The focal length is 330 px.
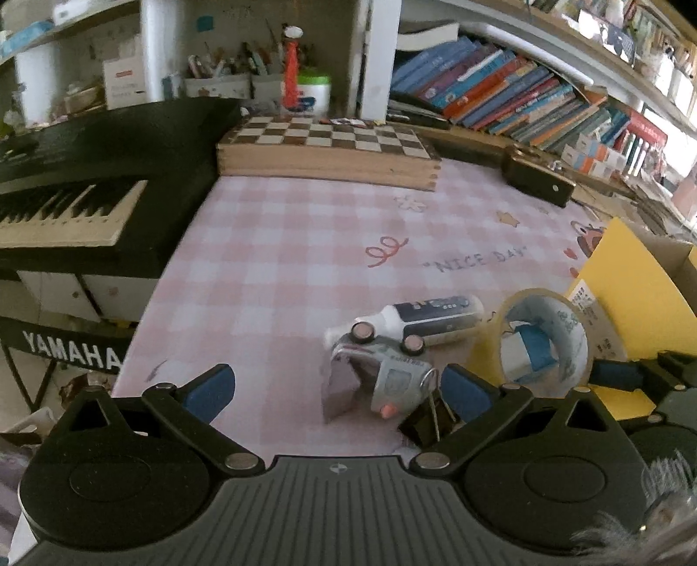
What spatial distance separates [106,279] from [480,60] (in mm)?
1085

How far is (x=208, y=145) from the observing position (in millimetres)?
364

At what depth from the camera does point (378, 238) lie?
317mm

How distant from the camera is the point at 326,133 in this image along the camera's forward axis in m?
0.40

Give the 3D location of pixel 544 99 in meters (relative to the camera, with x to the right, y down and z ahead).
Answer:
(0.422, -0.386, 0.473)

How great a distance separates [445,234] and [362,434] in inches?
9.31

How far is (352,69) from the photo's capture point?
46.2 centimetres

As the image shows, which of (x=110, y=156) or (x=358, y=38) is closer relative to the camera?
(x=110, y=156)

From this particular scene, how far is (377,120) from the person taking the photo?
1.510 feet

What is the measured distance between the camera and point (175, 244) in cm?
29.7

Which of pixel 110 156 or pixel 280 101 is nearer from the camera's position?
pixel 110 156

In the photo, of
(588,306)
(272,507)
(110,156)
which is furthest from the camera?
(110,156)

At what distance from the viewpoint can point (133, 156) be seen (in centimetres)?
35.1

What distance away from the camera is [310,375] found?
0.676 feet

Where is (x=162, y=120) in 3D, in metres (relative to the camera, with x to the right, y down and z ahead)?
(-0.270, -0.263, 0.403)

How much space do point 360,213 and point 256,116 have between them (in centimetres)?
26.0

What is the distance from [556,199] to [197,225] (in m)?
0.53

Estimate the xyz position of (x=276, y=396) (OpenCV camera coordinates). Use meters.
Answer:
(-0.037, 0.067, 0.193)

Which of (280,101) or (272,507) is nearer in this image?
(272,507)

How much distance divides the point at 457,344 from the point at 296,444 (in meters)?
0.14

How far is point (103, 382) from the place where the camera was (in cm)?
73.0

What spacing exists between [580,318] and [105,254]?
418 mm

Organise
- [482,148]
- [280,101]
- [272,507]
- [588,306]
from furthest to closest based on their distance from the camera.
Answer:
[280,101], [482,148], [588,306], [272,507]
